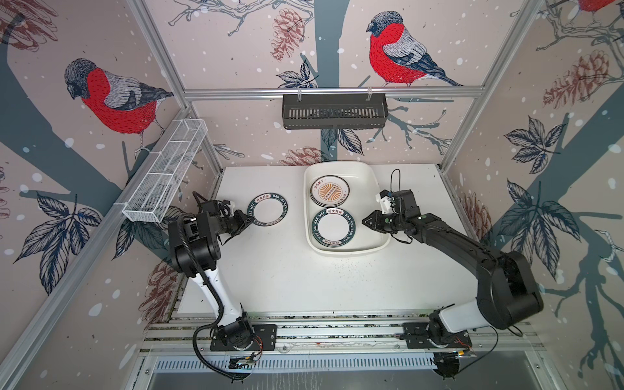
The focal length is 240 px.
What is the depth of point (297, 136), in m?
1.15
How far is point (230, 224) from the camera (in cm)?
89.6
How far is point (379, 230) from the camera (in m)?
0.79
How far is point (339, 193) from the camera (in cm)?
110.6
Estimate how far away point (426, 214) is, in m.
0.67
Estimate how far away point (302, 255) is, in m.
0.94
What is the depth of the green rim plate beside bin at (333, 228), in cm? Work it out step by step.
Edge pixels: (318, 212), (348, 243)
True size ≈ 18.6 cm
Apparent size = √((348 − 318)² + (243 − 212)²) = 43 px
Depth = focal length × true size ÷ apparent size = 240 × 18.6 ÷ 43 = 103.8 cm
